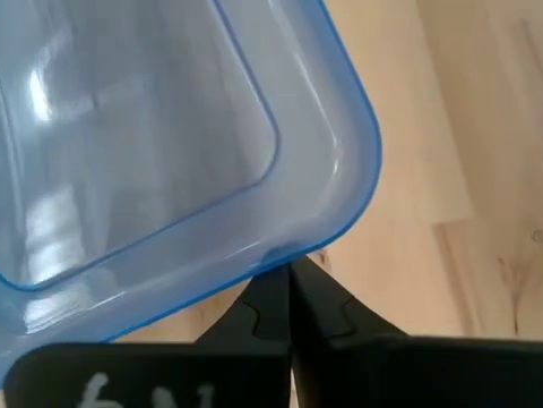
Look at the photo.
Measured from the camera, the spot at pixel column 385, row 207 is 166 mm away.
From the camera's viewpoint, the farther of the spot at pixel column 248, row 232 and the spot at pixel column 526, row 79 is the spot at pixel column 526, row 79.
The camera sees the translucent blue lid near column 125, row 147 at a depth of 142 mm.
